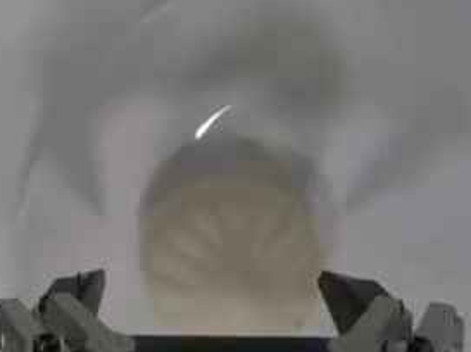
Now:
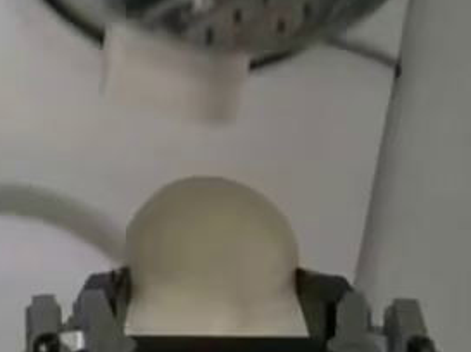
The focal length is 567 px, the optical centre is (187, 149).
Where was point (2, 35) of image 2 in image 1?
out of view
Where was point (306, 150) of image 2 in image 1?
out of view
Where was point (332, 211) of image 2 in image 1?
out of view
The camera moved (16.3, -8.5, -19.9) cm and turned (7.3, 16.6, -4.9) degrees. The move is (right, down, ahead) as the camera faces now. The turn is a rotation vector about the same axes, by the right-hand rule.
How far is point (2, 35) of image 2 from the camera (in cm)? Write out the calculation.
Match in image 1: out of view, so can't triangulate
Depth ≈ 47.8 cm
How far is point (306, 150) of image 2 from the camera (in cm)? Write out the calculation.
Match in image 1: out of view, so can't triangulate
Depth ≈ 54.9 cm
